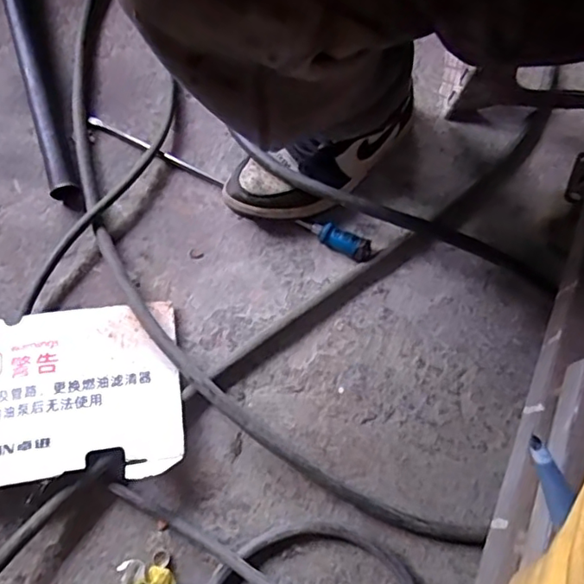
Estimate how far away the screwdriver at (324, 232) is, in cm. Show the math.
Edge pixels: (92, 116), (371, 255)
Real span across the view ≈ 38.8 cm
Apparent span = √((371 − 92)² + (255 − 116)²) = 312 px
Focal length ≈ 560 px
Depth = focal length × real span ÷ apparent span = 560 × 38.8 ÷ 312 = 69.6 cm
